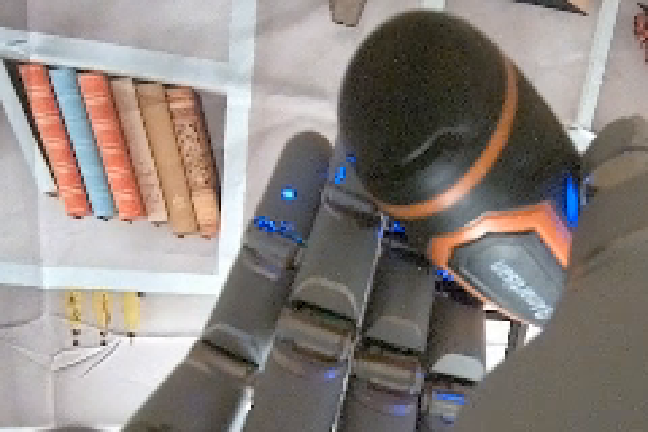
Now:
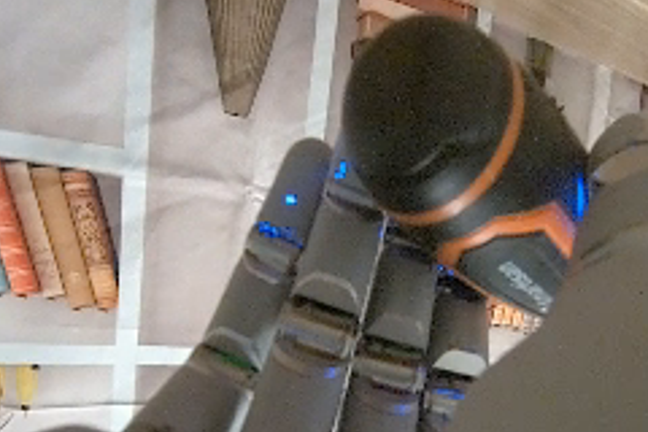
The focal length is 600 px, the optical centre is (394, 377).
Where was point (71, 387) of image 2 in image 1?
[174, 316]
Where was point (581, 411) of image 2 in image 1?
on the gripper
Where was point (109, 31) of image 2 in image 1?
out of view
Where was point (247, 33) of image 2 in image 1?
out of view
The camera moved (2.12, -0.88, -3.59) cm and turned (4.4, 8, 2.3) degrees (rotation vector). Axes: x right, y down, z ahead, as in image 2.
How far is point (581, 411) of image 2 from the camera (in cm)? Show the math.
Same point in image 1: it moves with the camera, so can't triangulate
Depth ≈ 6.1 cm
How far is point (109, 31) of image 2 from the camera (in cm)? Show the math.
Same point in image 1: out of view, so can't triangulate
Depth ≈ 45.9 cm
